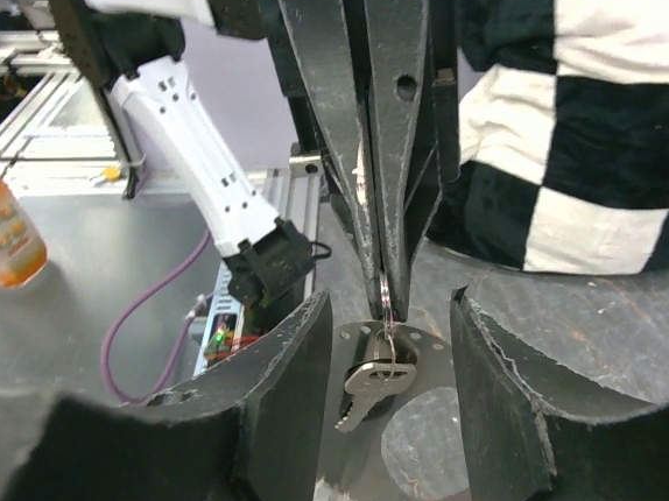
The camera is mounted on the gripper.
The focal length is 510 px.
Find the distance between the key and the camera.
(A) 18.0 centimeters (B) 25.9 centimeters (C) 12.4 centimeters (D) 37.5 centimeters
A
